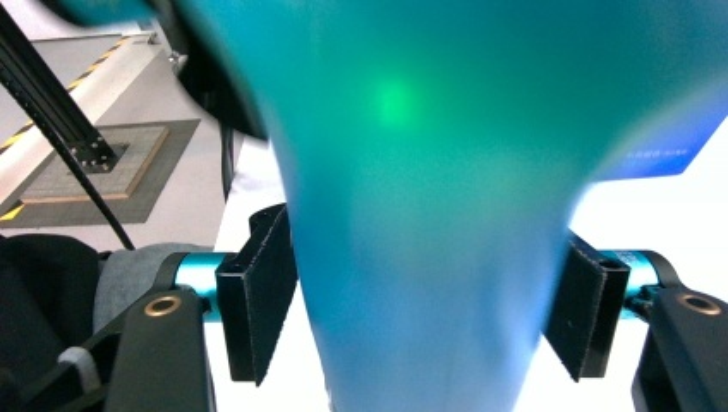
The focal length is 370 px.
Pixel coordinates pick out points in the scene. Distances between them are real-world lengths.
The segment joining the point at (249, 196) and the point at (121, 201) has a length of 1.496m.
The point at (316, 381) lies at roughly 0.220m from the camera.
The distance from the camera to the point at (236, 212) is 0.324m.
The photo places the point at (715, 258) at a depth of 0.251m.
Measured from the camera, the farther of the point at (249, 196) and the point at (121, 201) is the point at (121, 201).
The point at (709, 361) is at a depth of 0.044m.
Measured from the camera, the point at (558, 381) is 0.207m away.
